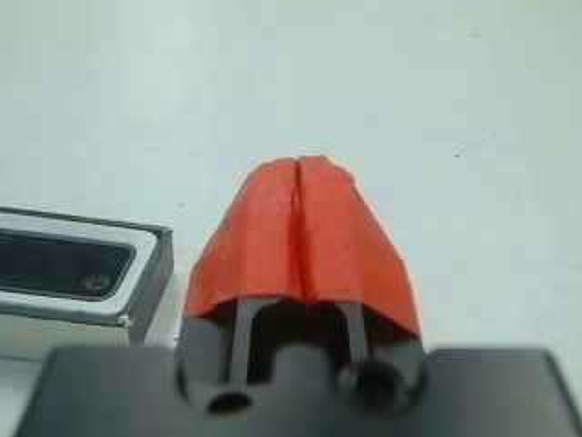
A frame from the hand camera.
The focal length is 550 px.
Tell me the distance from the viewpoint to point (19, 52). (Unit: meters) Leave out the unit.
0.365
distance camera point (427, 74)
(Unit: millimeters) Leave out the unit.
387
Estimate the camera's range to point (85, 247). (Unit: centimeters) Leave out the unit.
18.0
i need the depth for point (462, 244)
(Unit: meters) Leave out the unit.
0.233
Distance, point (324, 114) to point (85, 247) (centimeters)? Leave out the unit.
18.4
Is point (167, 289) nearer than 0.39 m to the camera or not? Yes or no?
yes
